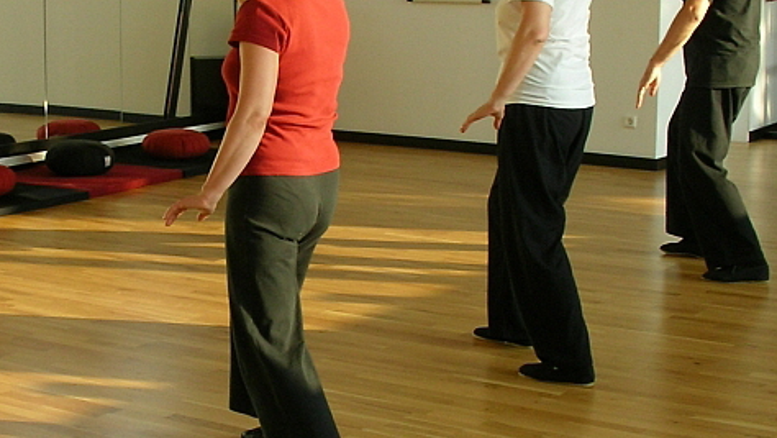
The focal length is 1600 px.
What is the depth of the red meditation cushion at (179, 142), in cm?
862.5
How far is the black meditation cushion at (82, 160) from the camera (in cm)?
810.2
